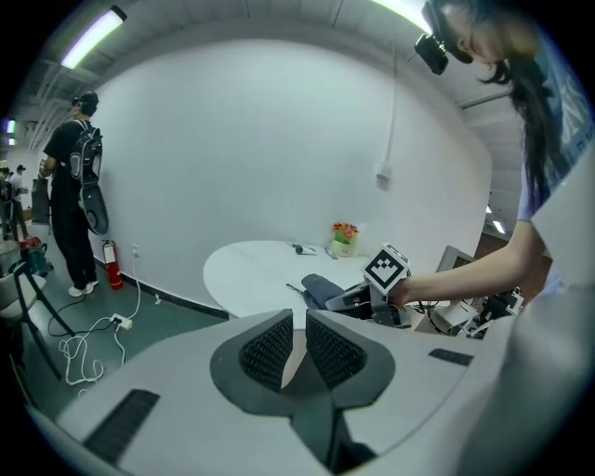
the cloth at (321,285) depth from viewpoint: 0.334 metres
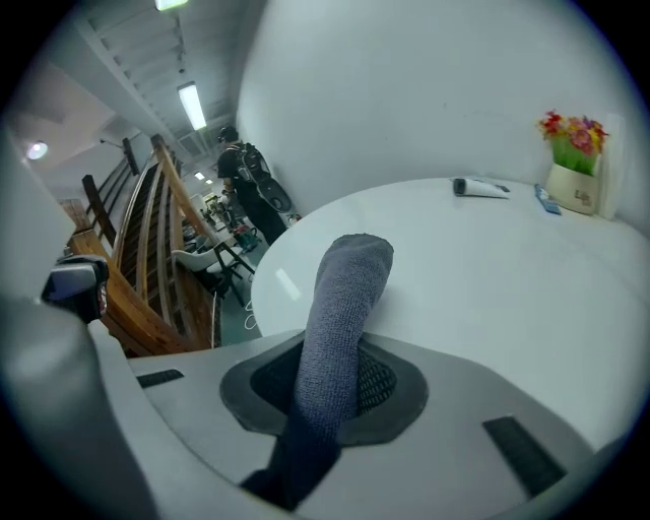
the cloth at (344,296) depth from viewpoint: 0.089 metres
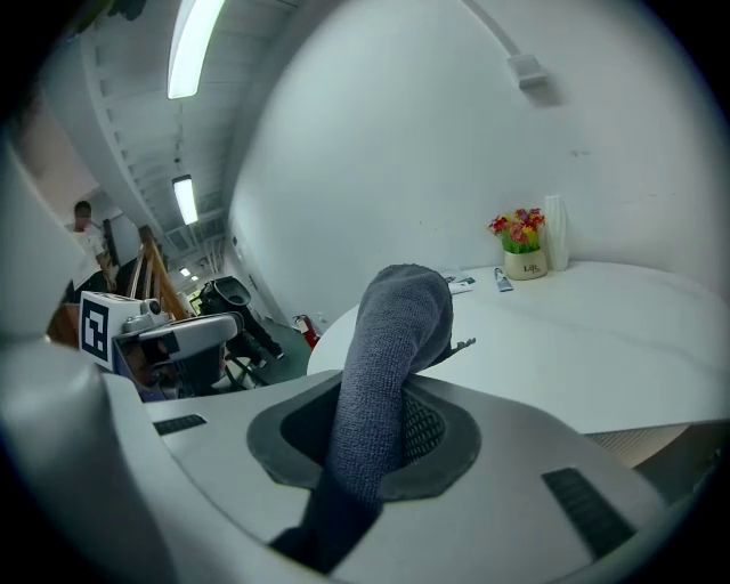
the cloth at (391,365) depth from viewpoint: 0.081 metres
